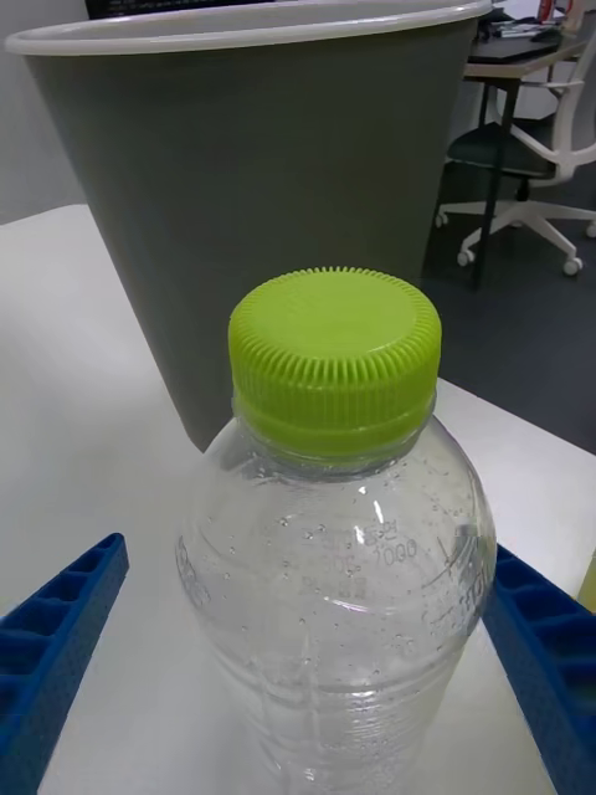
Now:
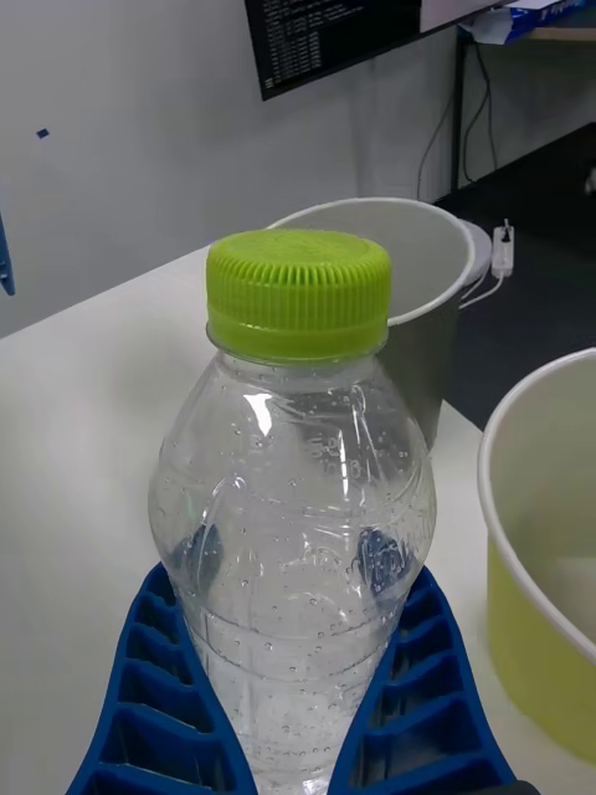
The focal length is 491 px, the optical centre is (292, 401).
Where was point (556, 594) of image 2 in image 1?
out of view
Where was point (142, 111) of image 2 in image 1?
out of view
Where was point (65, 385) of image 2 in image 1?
out of view
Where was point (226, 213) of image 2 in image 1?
hidden
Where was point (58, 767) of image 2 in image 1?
out of view
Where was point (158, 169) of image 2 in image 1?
out of view
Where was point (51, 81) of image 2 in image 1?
out of view
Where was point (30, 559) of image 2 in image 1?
out of view
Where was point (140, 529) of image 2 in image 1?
out of view
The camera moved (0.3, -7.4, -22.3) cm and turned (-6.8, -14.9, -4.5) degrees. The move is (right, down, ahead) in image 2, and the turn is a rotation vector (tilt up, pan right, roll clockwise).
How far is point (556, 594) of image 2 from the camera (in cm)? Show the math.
Same point in image 1: out of view, so can't triangulate
Depth by eye: about 41.4 cm
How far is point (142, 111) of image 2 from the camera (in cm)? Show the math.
Same point in image 1: out of view, so can't triangulate
Depth by eye: about 149.7 cm
